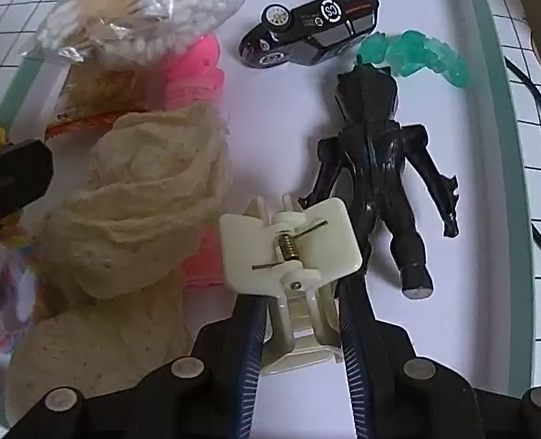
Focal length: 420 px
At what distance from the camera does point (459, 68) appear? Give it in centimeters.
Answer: 18.9cm.
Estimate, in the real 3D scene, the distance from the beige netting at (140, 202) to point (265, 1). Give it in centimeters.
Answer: 16.2cm.
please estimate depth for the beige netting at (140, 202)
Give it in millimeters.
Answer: 108mm.
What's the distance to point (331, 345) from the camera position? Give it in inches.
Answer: 4.3in.
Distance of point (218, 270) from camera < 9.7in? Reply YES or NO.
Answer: YES.
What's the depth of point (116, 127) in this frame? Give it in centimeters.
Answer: 14.4cm.
